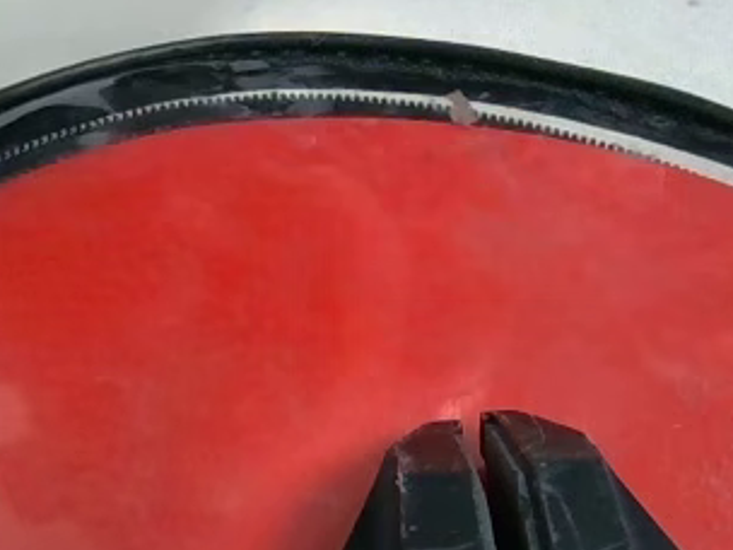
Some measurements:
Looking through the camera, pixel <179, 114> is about 15 cm away.
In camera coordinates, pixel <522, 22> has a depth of 20 cm.
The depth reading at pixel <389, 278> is 12 cm.
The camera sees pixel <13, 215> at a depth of 13 cm.
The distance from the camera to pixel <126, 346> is 12 cm.
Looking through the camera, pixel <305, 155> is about 14 cm away.
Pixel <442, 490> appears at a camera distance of 8 cm.
